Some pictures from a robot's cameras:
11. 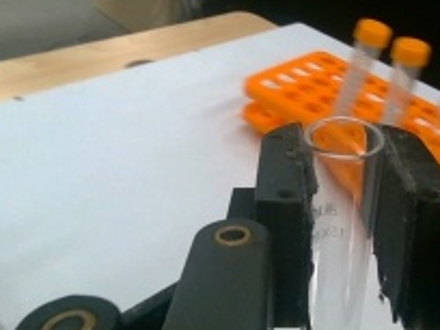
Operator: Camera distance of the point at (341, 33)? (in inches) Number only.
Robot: 51.8
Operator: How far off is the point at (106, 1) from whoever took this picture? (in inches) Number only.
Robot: 85.6
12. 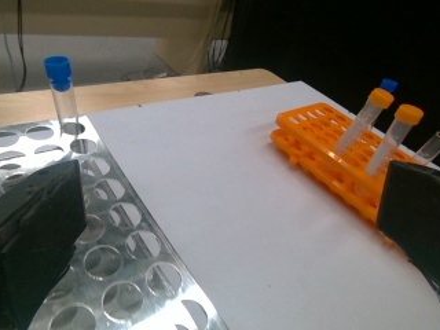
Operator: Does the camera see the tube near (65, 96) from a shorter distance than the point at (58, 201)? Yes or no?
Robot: no
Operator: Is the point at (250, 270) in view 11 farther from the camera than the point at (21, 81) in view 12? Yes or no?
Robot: no
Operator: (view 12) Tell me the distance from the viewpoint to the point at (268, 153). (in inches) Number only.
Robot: 16.2
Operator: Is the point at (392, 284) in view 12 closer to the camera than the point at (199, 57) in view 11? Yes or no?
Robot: yes
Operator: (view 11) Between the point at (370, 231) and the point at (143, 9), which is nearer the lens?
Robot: point at (370, 231)
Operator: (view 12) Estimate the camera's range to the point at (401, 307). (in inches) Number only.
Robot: 11.1
